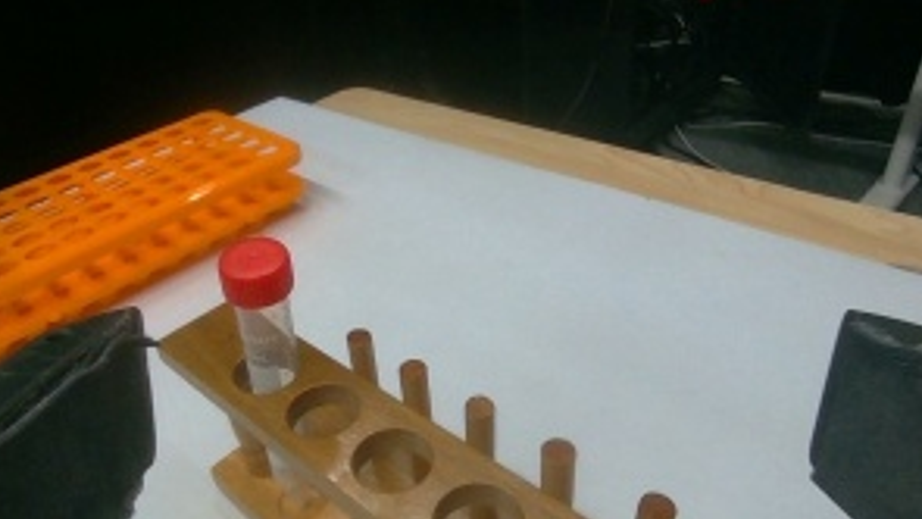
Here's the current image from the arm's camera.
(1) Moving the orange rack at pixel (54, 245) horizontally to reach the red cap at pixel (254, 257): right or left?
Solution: right
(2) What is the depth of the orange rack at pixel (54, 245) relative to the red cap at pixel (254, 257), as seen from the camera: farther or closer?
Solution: farther
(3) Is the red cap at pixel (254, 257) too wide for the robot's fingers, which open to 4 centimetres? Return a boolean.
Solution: false
